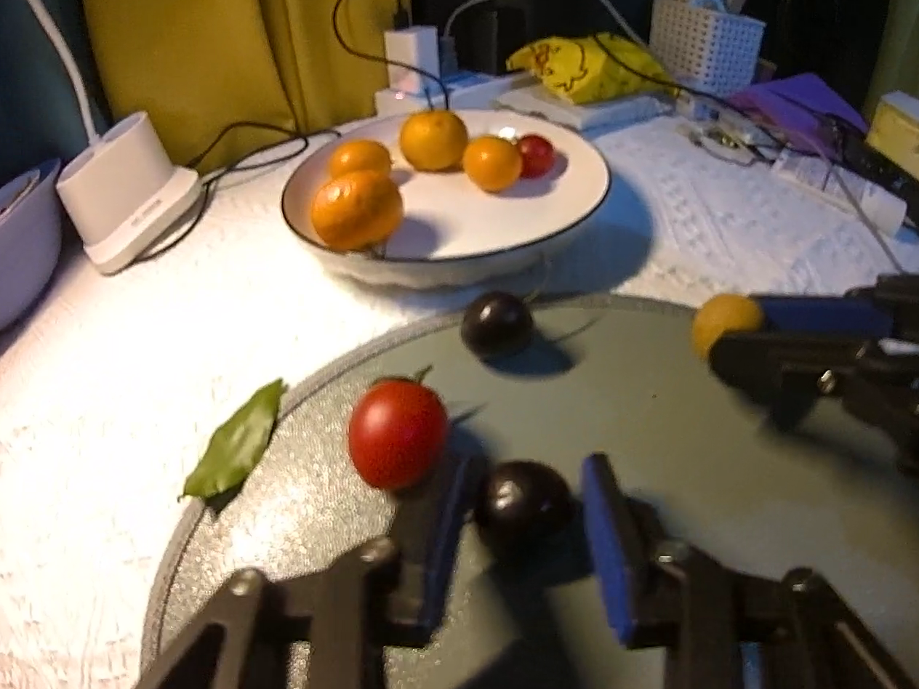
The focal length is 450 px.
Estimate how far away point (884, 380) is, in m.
0.08
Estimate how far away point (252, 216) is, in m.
0.24
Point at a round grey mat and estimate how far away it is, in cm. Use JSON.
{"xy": [670, 411], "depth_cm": 15.7}
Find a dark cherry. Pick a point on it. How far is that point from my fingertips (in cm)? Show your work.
Where the fingertips would meet: at (521, 472), depth ≈ 13.1 cm
Dark cherry: at (497, 323), depth ≈ 15.2 cm
Forward = object depth − fingertip depth = 15.2 − 13.1 = 2.1 cm
Right of the fingertips ≈ -0.8 cm
Down from the fingertips ≈ -4.6 cm
Distance = √(forward² + right² + down²) = √(2.1² + (-0.8)² + (-4.6)²) = 5.1 cm
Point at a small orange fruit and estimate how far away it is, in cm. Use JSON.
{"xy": [725, 321], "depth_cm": 13.1}
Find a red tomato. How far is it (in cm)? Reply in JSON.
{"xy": [397, 433], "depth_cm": 11.9}
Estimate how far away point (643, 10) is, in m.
0.44
